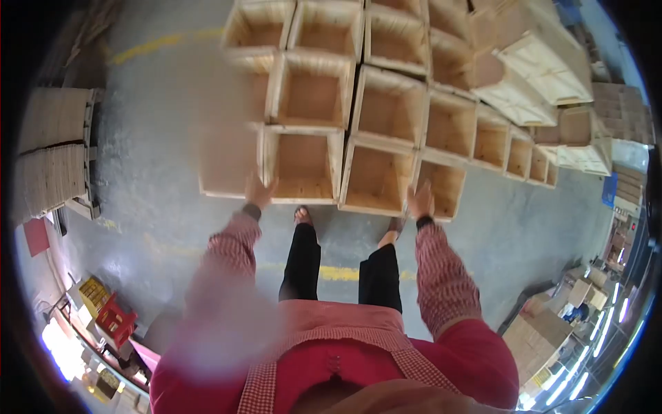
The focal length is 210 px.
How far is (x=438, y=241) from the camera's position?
42.1 centimetres

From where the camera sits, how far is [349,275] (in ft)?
3.956

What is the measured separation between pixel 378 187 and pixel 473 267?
126.6 centimetres

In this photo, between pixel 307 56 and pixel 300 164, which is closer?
pixel 307 56

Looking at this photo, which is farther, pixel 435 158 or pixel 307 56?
pixel 435 158

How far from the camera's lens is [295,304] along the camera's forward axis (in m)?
0.582

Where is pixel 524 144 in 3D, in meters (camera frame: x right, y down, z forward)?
(0.947, -0.270, 0.749)

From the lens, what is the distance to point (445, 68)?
827 millimetres

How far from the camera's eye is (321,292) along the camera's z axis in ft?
3.932

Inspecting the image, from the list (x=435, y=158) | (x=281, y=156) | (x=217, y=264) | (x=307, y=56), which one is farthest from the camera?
(x=281, y=156)

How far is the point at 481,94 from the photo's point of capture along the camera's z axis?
25.17 inches

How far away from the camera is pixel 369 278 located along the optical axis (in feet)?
2.827

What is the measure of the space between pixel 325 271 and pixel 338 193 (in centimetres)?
70.2

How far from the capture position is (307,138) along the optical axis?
0.803 m

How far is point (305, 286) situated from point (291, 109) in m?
0.679

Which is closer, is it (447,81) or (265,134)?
(265,134)

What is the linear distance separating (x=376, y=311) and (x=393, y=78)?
0.770 meters

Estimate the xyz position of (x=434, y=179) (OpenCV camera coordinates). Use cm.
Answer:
(44.9, -8.7, 92.5)

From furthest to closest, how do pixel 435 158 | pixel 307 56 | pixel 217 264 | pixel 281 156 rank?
1. pixel 281 156
2. pixel 435 158
3. pixel 307 56
4. pixel 217 264

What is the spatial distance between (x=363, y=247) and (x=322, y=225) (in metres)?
0.285

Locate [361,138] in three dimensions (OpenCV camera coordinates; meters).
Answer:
(0.070, -0.189, 0.654)

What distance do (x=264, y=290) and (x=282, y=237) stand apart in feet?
1.115

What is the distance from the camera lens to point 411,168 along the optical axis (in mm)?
698
